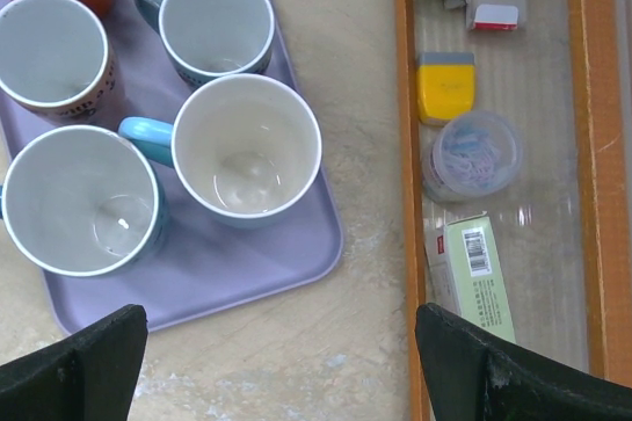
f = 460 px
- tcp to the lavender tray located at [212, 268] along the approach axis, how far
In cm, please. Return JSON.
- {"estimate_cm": 13.3}
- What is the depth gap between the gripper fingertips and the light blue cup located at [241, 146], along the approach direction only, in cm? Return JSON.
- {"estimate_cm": 19.2}
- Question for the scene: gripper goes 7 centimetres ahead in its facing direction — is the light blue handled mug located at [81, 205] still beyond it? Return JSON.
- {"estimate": true}
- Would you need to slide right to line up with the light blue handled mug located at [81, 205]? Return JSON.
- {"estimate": false}
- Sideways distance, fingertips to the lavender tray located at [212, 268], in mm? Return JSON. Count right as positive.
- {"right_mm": -53}
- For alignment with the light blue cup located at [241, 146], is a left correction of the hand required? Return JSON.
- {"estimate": true}
